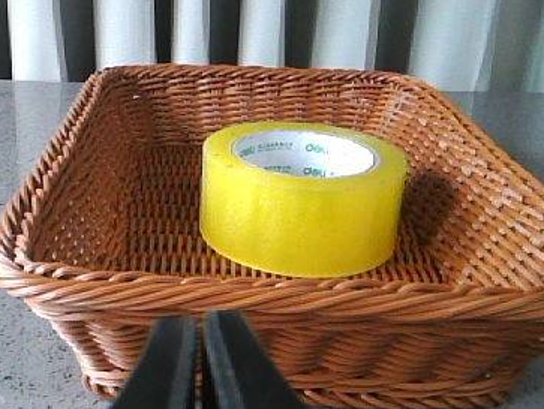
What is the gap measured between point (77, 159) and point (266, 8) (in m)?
0.41

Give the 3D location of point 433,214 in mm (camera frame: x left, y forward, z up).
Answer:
(-92, 430, -6)

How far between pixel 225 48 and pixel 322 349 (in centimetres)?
55.3

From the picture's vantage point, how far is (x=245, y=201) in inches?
14.54

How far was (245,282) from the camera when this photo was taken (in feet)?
0.85

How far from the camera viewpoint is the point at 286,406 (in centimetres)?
8.3

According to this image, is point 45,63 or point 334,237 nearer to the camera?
point 334,237

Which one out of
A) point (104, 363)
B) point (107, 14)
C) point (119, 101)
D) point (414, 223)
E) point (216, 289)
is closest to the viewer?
point (216, 289)

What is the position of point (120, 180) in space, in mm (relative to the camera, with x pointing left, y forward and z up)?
(96, 459, 15)

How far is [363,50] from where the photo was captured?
2.515 ft

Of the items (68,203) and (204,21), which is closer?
(68,203)

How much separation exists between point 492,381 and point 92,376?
0.16 m

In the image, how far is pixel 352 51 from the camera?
770 millimetres

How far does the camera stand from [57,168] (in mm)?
351

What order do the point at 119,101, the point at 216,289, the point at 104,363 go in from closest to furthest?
1. the point at 216,289
2. the point at 104,363
3. the point at 119,101

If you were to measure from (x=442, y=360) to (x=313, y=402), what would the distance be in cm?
5.4

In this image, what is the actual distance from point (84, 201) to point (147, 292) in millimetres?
140

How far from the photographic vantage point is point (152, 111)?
54.6cm

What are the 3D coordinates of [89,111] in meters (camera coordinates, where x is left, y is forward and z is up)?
(0.112, 0.443, 0.057)

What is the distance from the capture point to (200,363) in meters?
0.11

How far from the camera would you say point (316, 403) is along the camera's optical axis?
0.30 m

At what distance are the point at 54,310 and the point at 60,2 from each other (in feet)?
1.82

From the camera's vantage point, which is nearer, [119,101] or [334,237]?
[334,237]
